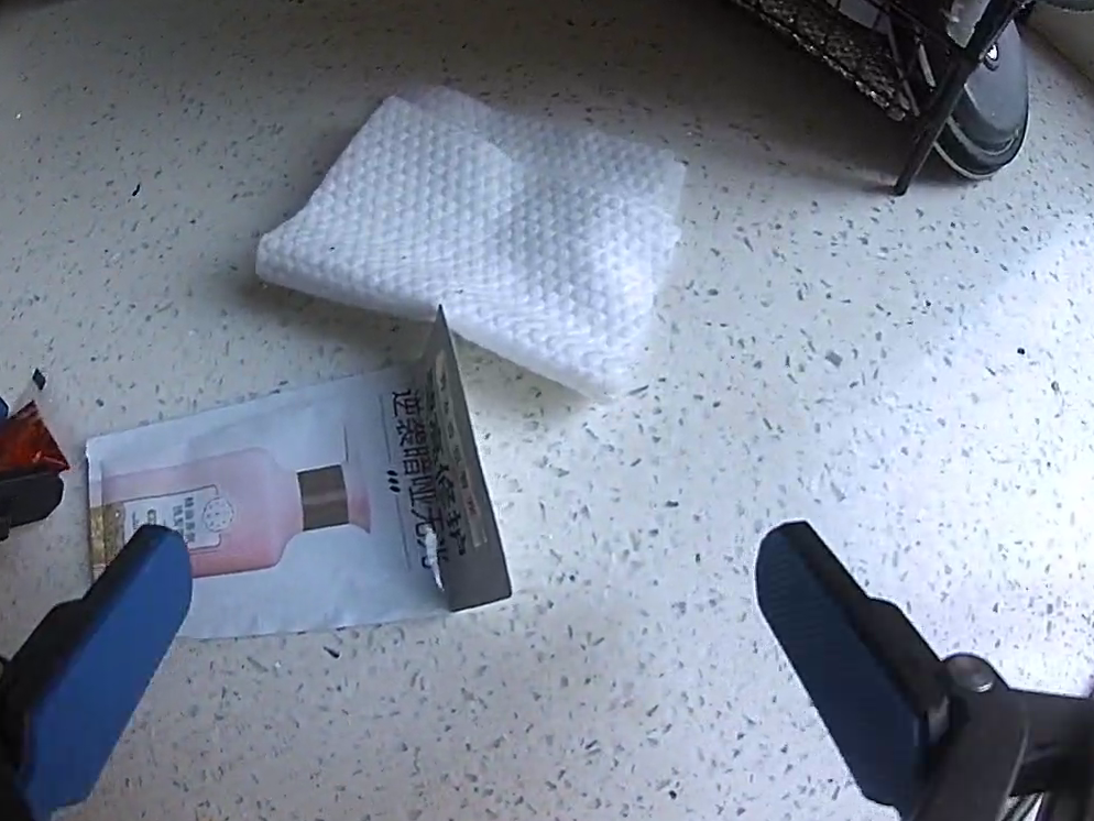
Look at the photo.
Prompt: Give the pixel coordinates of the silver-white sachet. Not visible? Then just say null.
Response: (296, 510)

